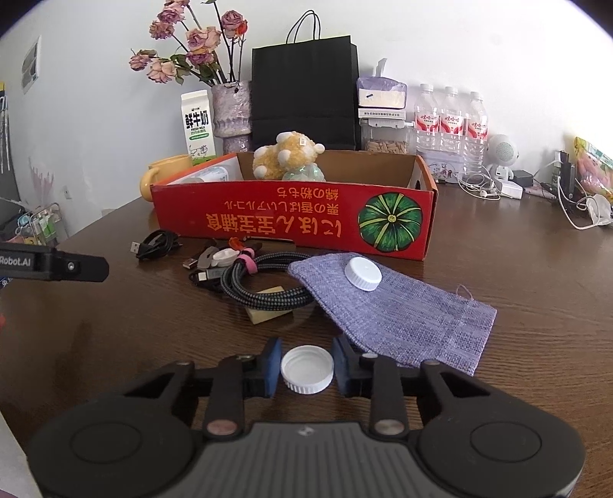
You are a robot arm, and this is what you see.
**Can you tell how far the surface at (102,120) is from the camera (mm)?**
856mm

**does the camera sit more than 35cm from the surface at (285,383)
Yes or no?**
no

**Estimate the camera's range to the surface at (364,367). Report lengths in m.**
0.098m

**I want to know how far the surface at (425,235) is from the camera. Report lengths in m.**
0.246m

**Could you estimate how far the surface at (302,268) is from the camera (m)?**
0.193m

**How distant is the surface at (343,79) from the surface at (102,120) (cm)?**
105.8cm

